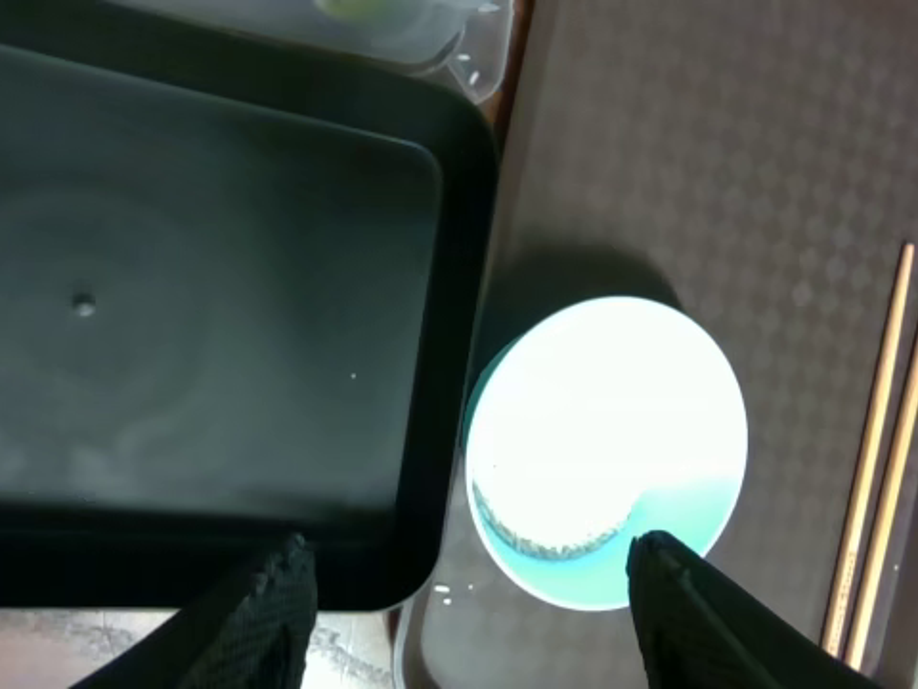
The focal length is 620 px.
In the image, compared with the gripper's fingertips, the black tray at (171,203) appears higher.
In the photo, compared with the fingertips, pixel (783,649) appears lower.
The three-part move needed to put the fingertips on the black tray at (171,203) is 11 cm to the left, 2 cm up and 16 cm forward.
